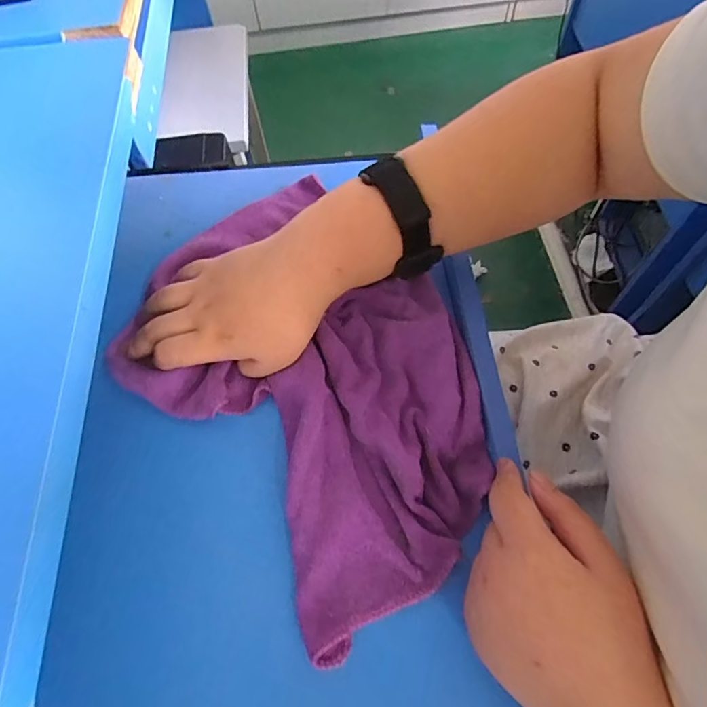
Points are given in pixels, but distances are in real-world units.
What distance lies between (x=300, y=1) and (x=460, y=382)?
5.496ft

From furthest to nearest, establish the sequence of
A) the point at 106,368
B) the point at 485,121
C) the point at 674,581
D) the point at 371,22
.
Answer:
1. the point at 371,22
2. the point at 106,368
3. the point at 485,121
4. the point at 674,581

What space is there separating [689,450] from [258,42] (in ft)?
5.913

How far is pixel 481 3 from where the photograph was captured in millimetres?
1619

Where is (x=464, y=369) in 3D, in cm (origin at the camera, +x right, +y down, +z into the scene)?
(8.0, 1.2, 34.3)

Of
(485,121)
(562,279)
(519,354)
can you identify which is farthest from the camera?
(562,279)

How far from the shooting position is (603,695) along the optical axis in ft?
0.688

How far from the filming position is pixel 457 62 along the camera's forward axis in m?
1.632

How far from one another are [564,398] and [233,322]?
0.889ft

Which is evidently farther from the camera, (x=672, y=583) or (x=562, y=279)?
(x=562, y=279)

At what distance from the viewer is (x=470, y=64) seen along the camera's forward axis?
1632 mm

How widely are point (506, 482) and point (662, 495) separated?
0.075 meters

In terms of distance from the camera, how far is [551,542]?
9.15 inches

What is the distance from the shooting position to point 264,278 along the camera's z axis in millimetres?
298

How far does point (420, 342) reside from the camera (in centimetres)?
35.1

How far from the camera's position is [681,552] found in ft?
0.680

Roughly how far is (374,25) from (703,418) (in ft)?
5.991

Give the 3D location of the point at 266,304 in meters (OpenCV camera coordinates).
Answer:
(-0.055, -0.031, 0.300)

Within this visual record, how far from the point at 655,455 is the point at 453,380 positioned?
0.134 meters

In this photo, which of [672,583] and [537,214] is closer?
[672,583]

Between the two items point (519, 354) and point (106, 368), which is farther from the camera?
point (519, 354)

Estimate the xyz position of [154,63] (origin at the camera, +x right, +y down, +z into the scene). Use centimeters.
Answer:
(-23.4, -34.1, 55.8)

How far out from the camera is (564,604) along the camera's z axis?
0.219 meters
